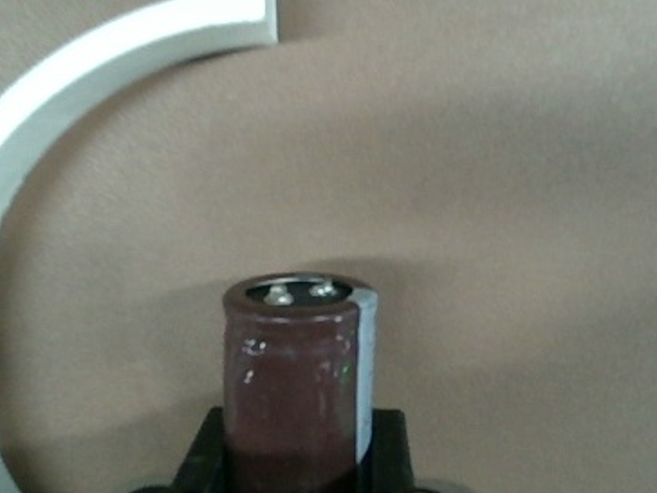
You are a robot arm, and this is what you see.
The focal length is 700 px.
Could you tell me how far apart the surface at (547, 55) and the surface at (569, 29) really are? No need to be exact. -> 8 mm
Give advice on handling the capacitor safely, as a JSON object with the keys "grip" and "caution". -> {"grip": "Hold it gently around the sides of its body", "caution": "Avoid touching or bridging the metal terminals, as it may hold a charge"}
Distance of the capacitor at (295, 448) relative to the surface at (4, 51)? No need to be exact. -> 115 mm
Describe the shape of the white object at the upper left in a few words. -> A curved arc
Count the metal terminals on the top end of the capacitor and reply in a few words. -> Two terminals
